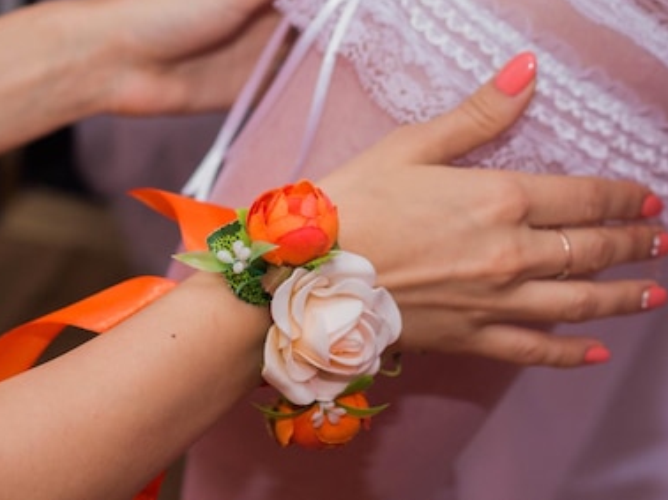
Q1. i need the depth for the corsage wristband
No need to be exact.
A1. 74 cm.

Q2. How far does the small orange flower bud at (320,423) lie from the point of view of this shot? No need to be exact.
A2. 78 cm.

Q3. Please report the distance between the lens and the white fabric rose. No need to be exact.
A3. 74 cm.

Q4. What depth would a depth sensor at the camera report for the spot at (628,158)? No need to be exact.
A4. 85 cm.

